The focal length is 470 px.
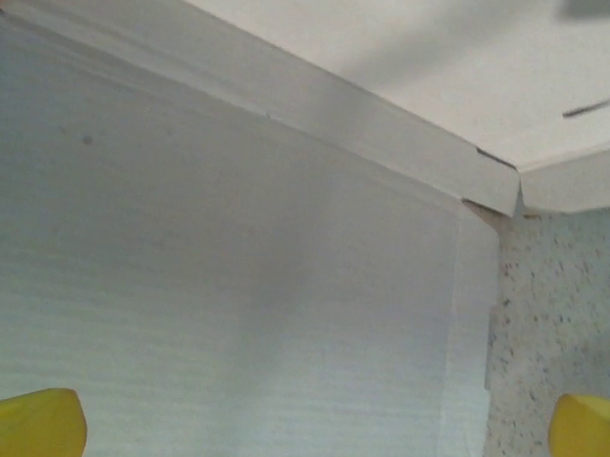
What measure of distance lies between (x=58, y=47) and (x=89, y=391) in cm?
10.1

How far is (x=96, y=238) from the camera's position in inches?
5.45

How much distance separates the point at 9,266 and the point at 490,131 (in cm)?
19.7

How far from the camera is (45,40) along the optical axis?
138 mm

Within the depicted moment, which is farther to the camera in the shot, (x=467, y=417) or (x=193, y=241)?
(x=467, y=417)

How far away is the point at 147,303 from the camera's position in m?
0.143

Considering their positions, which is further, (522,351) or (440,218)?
(522,351)

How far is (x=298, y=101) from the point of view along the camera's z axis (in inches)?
7.15

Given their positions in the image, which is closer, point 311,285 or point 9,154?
point 9,154

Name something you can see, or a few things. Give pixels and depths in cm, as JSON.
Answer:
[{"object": "speckled table", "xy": [579, 319], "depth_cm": 26.4}, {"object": "paper box", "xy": [224, 283], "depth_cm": 15.7}]

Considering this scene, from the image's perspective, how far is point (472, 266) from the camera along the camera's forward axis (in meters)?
0.222

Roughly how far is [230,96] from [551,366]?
0.214m

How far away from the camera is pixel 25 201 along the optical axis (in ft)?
0.427

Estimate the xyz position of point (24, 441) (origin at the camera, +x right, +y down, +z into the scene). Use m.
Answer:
(-0.046, 0.035, 0.076)

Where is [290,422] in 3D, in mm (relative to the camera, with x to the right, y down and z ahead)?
(-5, 69, 163)

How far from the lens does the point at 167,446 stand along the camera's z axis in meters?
0.141

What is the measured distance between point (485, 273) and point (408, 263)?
51 mm

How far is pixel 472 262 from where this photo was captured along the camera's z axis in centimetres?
22.2
